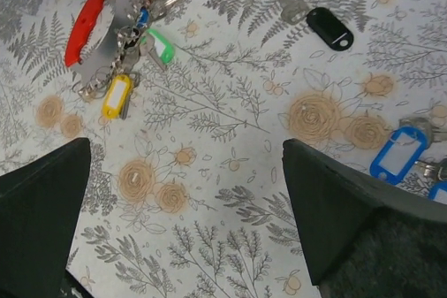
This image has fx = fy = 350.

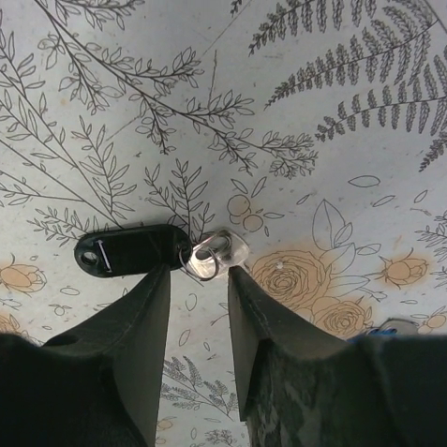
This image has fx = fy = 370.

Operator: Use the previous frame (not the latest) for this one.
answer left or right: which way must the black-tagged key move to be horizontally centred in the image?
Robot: Left.
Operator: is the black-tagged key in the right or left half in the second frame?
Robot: Left.
